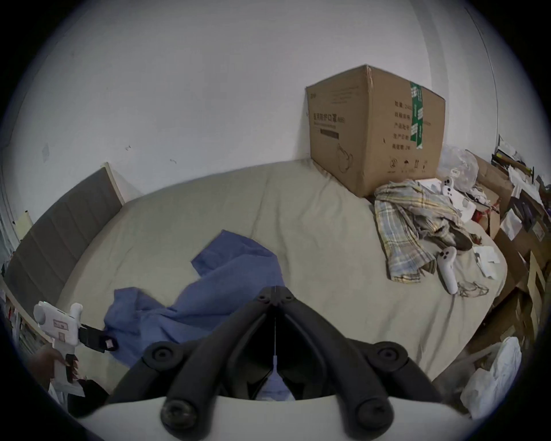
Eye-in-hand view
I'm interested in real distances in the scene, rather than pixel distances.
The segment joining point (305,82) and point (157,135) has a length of 995 millimetres.
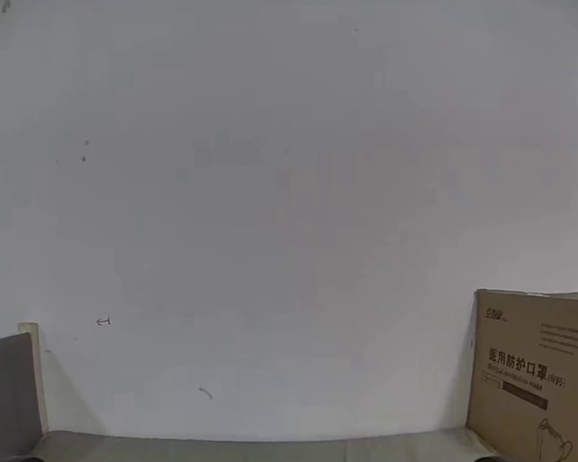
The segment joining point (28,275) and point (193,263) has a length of 601 millimetres.
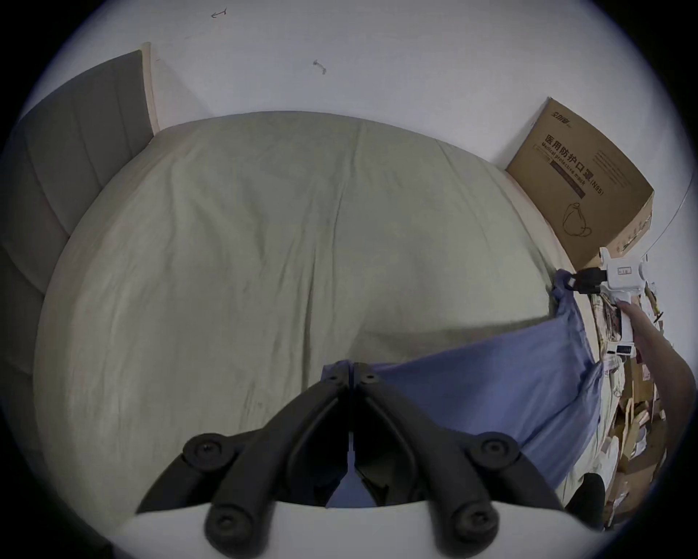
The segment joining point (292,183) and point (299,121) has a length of 345 millimetres.
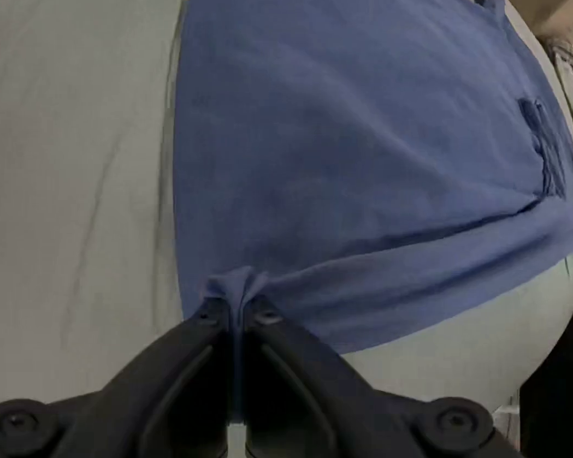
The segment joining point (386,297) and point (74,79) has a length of 234 millimetres.
